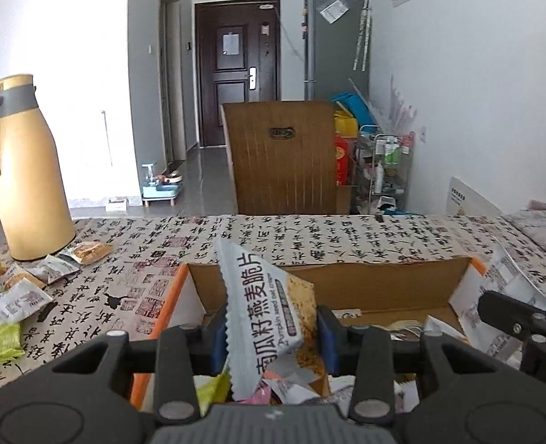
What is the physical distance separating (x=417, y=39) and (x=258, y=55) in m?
2.995

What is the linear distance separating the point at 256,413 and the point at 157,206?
277.8 centimetres

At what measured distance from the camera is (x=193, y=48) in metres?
4.083

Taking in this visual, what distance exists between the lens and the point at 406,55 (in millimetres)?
1849

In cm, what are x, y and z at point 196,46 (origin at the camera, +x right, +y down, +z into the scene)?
(-106.0, -242.7, 409.4)

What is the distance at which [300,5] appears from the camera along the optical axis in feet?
12.458

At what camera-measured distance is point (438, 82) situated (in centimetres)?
148.5

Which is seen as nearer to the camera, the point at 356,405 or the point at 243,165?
the point at 356,405

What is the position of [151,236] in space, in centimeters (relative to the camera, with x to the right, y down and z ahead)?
(-20.9, 2.5, 54.9)

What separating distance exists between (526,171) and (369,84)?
2.111m

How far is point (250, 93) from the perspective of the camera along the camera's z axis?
4.395 metres

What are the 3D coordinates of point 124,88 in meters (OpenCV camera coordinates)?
(-1.167, -1.055, 2.298)

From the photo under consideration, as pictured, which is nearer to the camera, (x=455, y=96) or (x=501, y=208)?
(x=501, y=208)

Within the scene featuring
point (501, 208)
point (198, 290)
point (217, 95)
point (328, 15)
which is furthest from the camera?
point (217, 95)

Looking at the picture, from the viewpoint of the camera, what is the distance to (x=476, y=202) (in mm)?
1214

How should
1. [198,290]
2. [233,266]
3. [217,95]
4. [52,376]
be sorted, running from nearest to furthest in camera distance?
[52,376], [233,266], [198,290], [217,95]

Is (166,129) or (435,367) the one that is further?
(166,129)

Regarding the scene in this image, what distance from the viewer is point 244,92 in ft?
14.393

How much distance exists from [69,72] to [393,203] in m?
2.680

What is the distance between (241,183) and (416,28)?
1524mm

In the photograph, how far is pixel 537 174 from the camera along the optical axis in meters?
0.832

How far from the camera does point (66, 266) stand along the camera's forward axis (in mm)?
438

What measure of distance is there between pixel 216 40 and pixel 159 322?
465.5 centimetres
